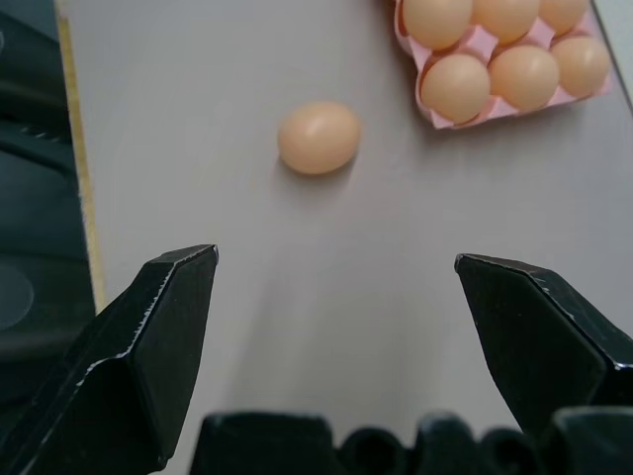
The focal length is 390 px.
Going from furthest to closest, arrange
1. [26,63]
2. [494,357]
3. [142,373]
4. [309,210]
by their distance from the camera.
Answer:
[26,63] → [309,210] → [494,357] → [142,373]

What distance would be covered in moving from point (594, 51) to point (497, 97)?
7.0 centimetres

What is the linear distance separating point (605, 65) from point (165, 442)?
304 mm

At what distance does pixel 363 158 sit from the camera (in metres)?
0.23

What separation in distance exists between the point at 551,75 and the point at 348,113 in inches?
4.89

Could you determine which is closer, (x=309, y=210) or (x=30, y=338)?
(x=309, y=210)

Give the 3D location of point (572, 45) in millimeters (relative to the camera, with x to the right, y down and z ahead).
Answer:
(164, -121, 244)

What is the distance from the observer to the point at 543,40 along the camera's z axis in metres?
0.24

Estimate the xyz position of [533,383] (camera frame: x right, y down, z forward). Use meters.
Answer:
(0.041, 0.027, 0.072)

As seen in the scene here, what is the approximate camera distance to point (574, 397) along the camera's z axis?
0.06m

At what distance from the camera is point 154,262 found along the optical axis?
0.07 meters

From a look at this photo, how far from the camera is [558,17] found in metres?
0.25

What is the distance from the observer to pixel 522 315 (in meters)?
0.07

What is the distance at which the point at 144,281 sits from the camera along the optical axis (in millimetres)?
69

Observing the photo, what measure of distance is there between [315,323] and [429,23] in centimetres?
18.0

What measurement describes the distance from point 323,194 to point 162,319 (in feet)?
0.55

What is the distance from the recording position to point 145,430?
0.06 m

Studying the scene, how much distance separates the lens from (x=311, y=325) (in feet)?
0.66

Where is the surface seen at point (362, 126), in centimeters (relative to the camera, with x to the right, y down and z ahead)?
(3.1, -6.8, 24.2)

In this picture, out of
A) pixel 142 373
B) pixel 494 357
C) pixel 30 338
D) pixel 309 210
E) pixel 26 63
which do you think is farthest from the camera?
pixel 26 63

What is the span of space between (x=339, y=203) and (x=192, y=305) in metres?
0.15

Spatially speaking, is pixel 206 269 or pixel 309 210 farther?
pixel 309 210

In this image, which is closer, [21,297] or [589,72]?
[589,72]
